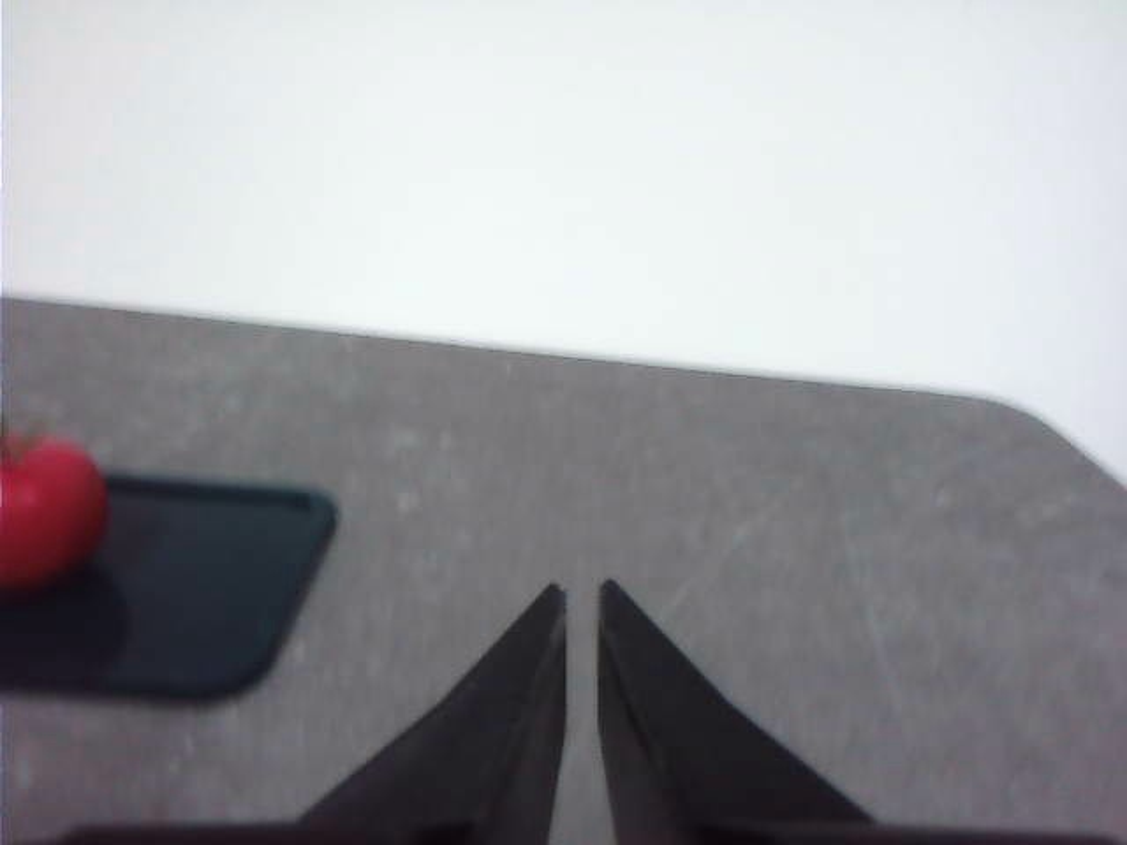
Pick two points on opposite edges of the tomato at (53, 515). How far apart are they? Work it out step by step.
True span ≈ 6.1 cm
Edge pixels: (53, 439), (53, 574)
Span in pixels = 574 - 439 = 135 px
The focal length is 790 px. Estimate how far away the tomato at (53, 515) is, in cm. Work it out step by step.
Depth = focal length · true span / span in pixels = 790 · 6.1 / 135 = 35.7 cm
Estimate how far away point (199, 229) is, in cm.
69.3
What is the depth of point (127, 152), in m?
0.666
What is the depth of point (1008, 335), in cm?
75.3
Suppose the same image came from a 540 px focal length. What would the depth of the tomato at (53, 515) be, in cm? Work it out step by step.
Depth = focal length · true span / span in pixels = 540 · 6.1 / 135 = 24.4 cm
